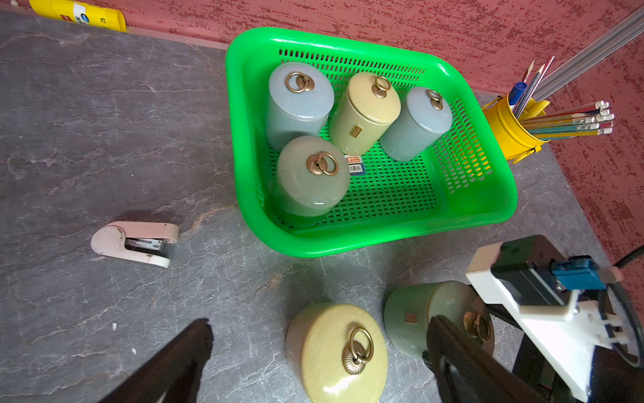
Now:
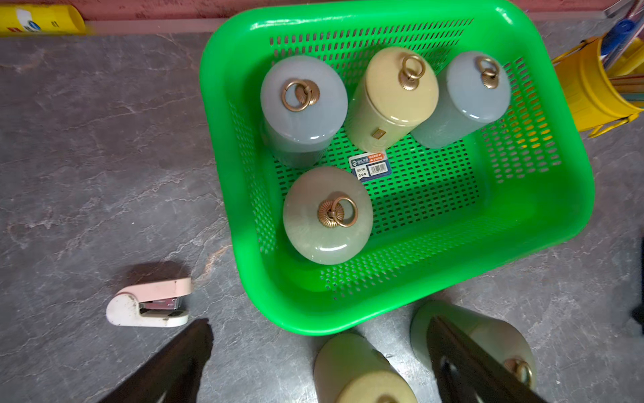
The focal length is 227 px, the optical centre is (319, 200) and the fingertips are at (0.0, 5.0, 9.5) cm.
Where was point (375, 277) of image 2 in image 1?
[350, 225]
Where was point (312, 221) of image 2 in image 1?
[301, 168]
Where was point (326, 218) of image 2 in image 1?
[313, 167]
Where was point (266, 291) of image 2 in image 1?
[260, 215]
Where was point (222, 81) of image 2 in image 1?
[241, 68]
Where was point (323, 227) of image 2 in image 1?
[310, 173]
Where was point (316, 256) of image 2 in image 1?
[301, 197]
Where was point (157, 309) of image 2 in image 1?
[142, 247]
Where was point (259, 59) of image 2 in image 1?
[269, 63]
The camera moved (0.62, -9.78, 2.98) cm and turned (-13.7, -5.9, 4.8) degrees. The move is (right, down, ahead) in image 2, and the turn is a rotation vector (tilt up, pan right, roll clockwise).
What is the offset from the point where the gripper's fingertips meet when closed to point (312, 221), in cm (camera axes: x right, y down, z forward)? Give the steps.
In image 1: (301, 168)
Lens distortion: small
With the camera's turn undone = (301, 168) rotated by (13.7, 5.9, -4.8) degrees = (319, 111)
Disparity in y = 111 − 221 = -110 px
Pixels from centre = 111 − 200 = -89 px
Depth = (focal length × move down − pixels from centre × move ahead) ÷ disparity = (227 × (-9.78) − (-89) × 2.98) ÷ (-110) = (-2220.06 − (-265.22)) ÷ (-110) = -1954.84 ÷ (-110) = 17.8 cm
Right of the camera = (x − centre x) × depth ÷ focal length = (312 − 319) × 17.8 ÷ 227 = -0.5 cm
Down from the camera = (y − centre y) × depth ÷ focal length = (221 − 200) × 17.8 ÷ 227 = 1.6 cm
Offset = (right, down, depth) − fingertips = (-0.5, 1.6, 17.8) − (0.0, 5.0, 9.5) = (-0.5, -3.4, 8.3) cm
If I closed now, would that point be between the fingertips? no
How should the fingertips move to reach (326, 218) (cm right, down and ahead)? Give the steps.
In image 1: (313, 167)
Lens distortion: small
With the camera's turn undone = (313, 167) rotated by (13.7, 5.9, -4.8) degrees = (332, 108)
Disparity in y = 108 − 218 = -110 px
Pixels from centre = 108 − 200 = -92 px
Depth = (focal length × move down − pixels from centre × move ahead) ÷ disparity = (227 × (-9.78) − (-92) × 2.98) ÷ (-110) = (-2220.06 − (-274.16)) ÷ (-110) = -1945.9 ÷ (-110) = 17.7 cm
Right of the camera = (x − centre x) × depth ÷ focal length = (326 − 319) × 17.7 ÷ 227 = 0.5 cm
Down from the camera = (y − centre y) × depth ÷ focal length = (218 − 200) × 17.7 ÷ 227 = 1.4 cm
Offset = (right, down, depth) − fingertips = (0.5, 1.4, 17.7) − (0.0, 5.0, 9.5) = (0.5, -3.6, 8.2) cm
If I closed now, would that point be between the fingertips? no
